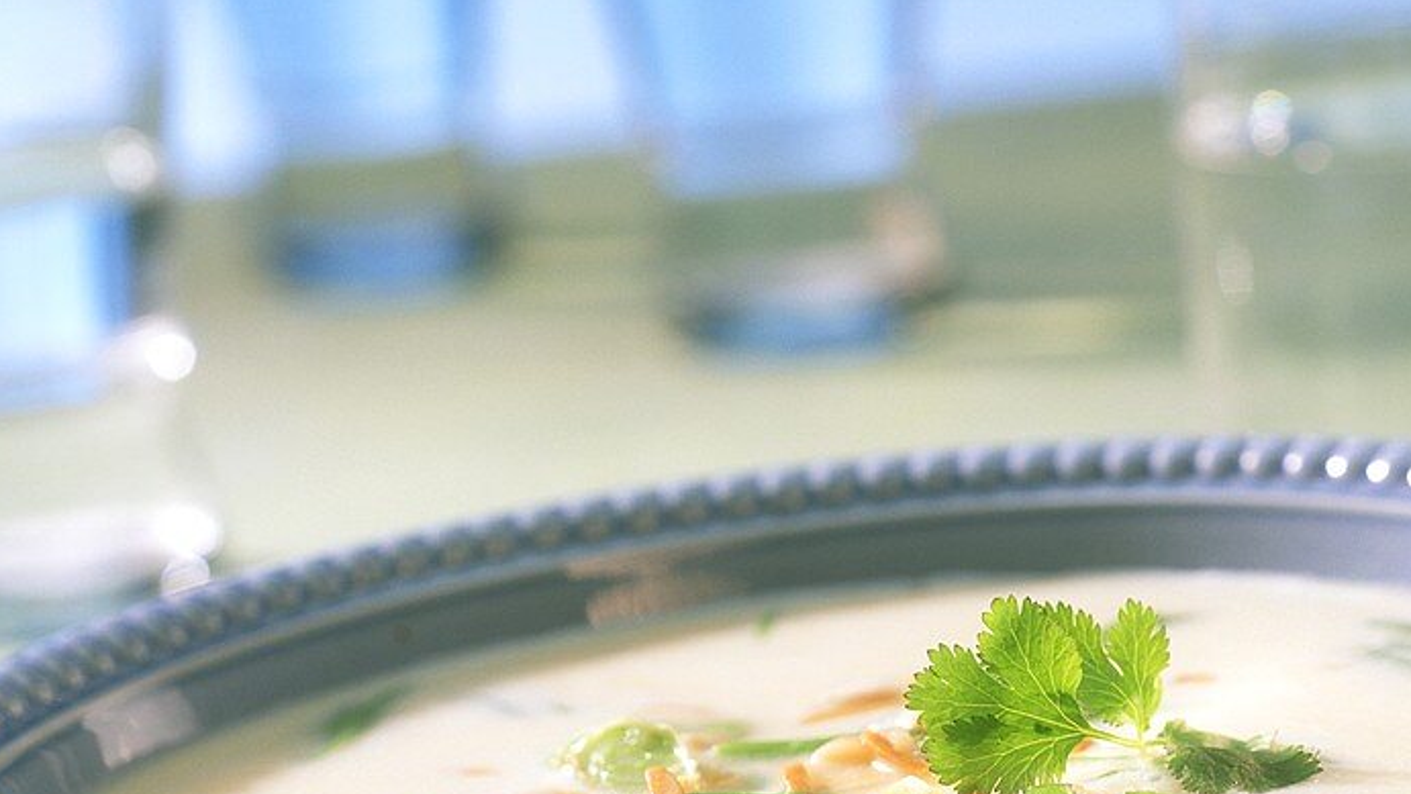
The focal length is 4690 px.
What is the distance between the cilantro sprig at (1075, 705) and point (315, 792), measured point to point, in inches? Tell me briefly.
That's roughly 3.9 inches.
Order point (1091, 733) and point (350, 676) by distance to the camera: which is closest? Tell me briefly.
Point (1091, 733) sits closer.
How far from point (1091, 733) is the creamy potato soup at (836, 772), in inches? Tell me briefly.
Looks like 1.4 inches.
Give an estimate of the distance between point (350, 676) and point (1054, 768). [inches] Tell me briefly.
I get 5.0 inches.
What's the distance from my viewpoint to the cilantro sprig, in inches? Tell me briefly.
Roughly 19.9 inches from the viewpoint.
Estimate the camera's range to the creamy potato soup. [inches] Tell me briefly.
The camera is 20.8 inches from the creamy potato soup.
Estimate the distance between the camera and point (1054, 768). [inches] Tell me briefly.
19.7 inches, roughly.
Please tell me the depth of point (315, 792) as seen from the camera. [inches] Tell me briefly.
21.6 inches, roughly.
